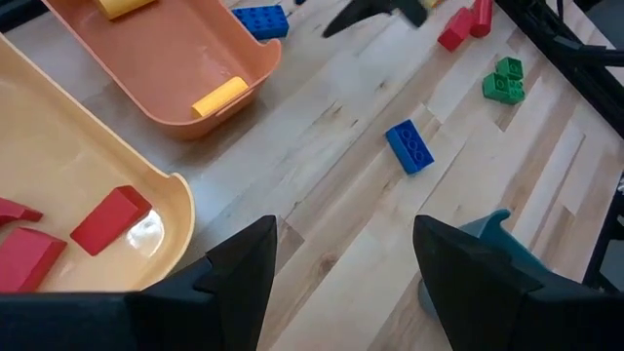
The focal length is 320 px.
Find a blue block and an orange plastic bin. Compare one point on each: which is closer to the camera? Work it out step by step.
Blue block: pixel (414, 156), depth ≈ 39.7 cm
Orange plastic bin: pixel (176, 47), depth ≈ 35.1 cm
Comparison: 35.1 < 39.7
Answer: orange plastic bin
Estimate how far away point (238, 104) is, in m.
0.314
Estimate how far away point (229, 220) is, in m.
0.328
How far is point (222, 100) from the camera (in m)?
0.326
